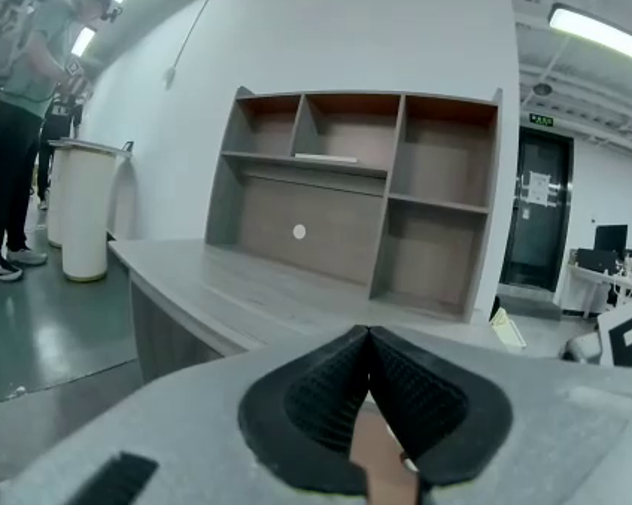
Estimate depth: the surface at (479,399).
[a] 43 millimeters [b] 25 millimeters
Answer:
[a]
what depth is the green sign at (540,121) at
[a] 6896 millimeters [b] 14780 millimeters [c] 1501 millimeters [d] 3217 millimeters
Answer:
[c]
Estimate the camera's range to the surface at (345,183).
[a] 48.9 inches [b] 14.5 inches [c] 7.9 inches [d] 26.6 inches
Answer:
[d]
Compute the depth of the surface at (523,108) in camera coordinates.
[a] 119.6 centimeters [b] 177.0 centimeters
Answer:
[b]
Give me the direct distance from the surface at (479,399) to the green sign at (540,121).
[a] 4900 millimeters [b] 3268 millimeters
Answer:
[b]
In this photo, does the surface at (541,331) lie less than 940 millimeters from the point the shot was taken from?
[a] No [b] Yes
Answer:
[a]
